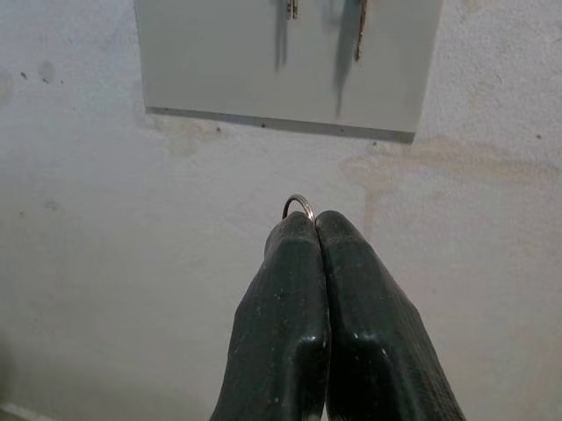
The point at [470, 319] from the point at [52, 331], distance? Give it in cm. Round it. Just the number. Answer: 68
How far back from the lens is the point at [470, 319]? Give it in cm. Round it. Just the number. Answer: 38
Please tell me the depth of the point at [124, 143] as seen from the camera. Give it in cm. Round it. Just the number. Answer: 43
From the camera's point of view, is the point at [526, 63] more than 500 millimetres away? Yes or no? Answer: No
